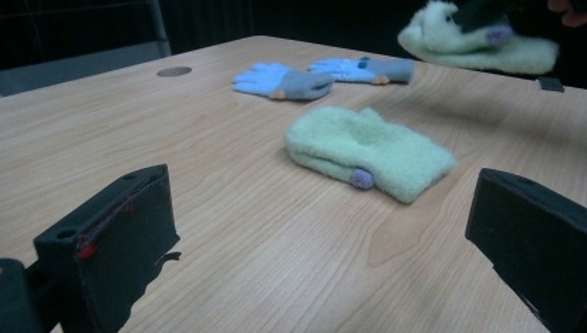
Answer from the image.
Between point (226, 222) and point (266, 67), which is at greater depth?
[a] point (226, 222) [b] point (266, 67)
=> [b]
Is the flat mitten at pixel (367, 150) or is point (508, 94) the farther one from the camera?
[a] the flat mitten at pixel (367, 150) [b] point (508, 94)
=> [b]
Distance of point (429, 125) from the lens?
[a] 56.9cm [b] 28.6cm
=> [b]
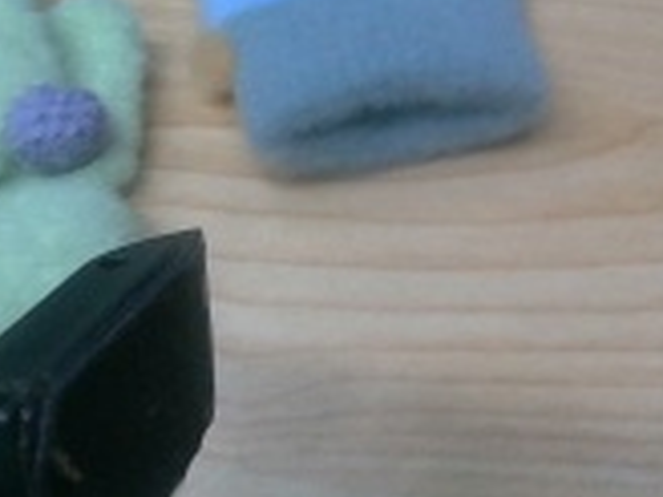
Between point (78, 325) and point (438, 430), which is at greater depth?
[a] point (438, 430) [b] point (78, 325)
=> [a]
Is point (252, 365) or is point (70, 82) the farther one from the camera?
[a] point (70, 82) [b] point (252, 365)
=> [a]
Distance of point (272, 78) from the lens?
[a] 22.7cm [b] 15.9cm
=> [b]
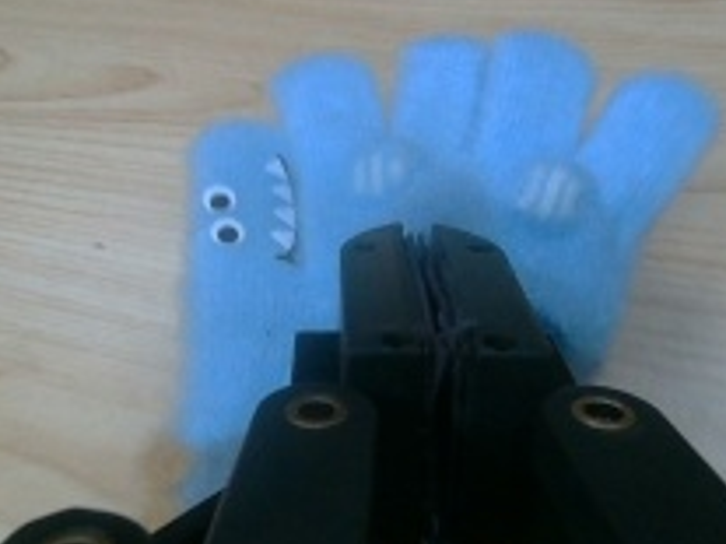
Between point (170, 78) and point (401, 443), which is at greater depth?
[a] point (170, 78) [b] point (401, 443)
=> [a]
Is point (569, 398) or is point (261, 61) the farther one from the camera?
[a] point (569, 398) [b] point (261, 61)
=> [b]
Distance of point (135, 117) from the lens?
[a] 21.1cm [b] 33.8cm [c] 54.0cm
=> [a]
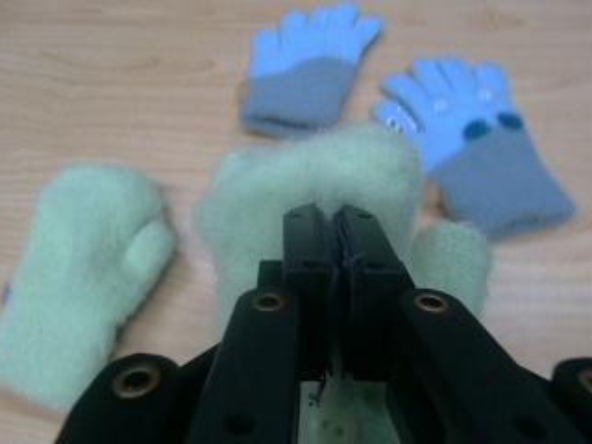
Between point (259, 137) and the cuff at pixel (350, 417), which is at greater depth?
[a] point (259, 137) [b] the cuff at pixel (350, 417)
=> [a]
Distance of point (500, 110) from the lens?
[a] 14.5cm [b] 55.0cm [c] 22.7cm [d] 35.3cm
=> [c]
